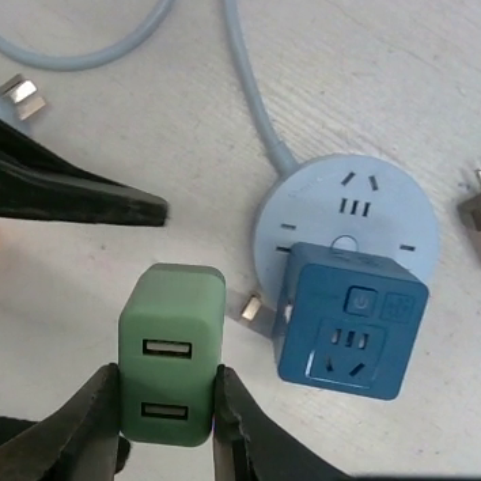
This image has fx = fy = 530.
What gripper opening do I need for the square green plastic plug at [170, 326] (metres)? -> ~0.026 metres
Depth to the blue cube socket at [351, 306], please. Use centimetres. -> ~24.1 centimetres
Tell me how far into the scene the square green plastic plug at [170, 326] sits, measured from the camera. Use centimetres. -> ~13.1 centimetres
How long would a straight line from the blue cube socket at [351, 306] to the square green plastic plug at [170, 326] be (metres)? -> ~0.134 metres
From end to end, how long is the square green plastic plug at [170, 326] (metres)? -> ~0.053 metres
